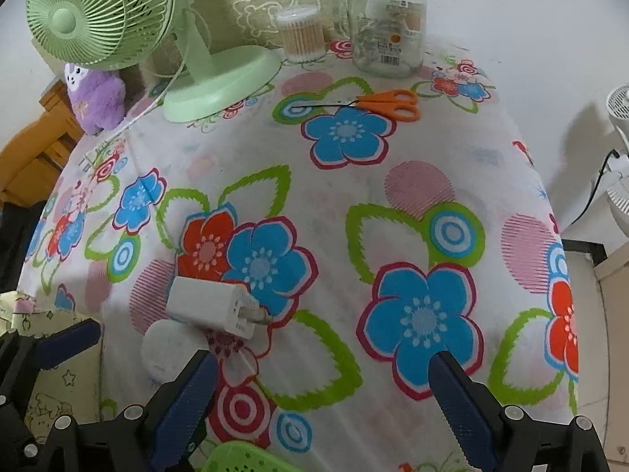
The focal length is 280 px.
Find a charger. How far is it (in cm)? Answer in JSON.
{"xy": [225, 307], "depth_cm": 14.4}
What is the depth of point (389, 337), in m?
0.16
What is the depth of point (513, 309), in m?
0.15
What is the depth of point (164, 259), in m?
0.21
